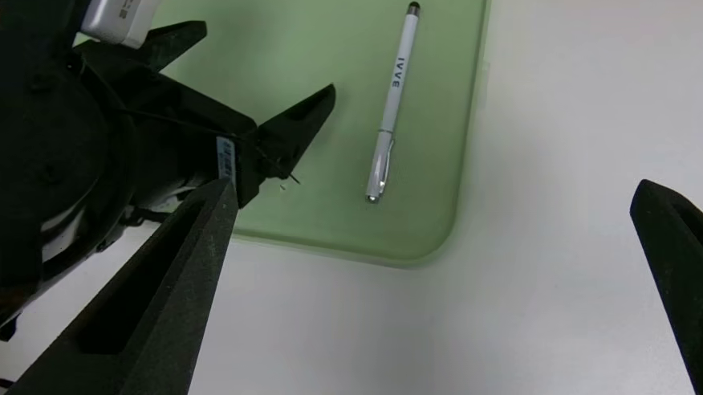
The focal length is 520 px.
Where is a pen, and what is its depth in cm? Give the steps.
Position in the image: (392, 99)
Opposite edges: (373, 202), (413, 2)
Span in pixels = √((413 − 373)² + (202 − 2)²) = 204 px
Actual span ≈ 13.9 cm
Depth = focal length × actual span ÷ span in pixels = 520 × 13.9 ÷ 204 = 35.4 cm
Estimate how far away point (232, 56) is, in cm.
39.6
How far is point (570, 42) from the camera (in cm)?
33.1
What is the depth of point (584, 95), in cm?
32.5
